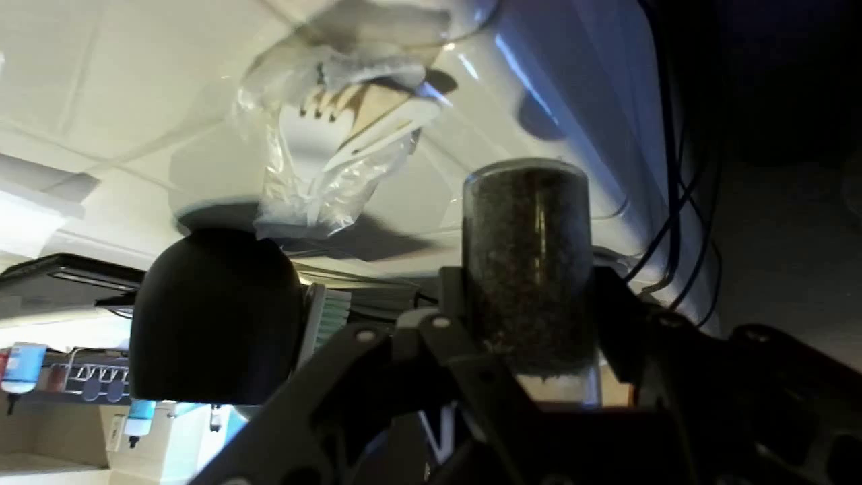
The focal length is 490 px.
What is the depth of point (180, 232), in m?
0.322
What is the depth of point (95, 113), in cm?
18.3
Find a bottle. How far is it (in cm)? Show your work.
Location: (528, 222)
Endpoints: (526, 157), (529, 375)
Size in the image = √((529 - 526)² + (375 - 157)²) = 218 px
Real size ≈ 6.3 cm
Distance = focal length · real size / size in the image = 490 · 6.3 / 218 = 14.2 cm
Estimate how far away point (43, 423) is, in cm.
160.0
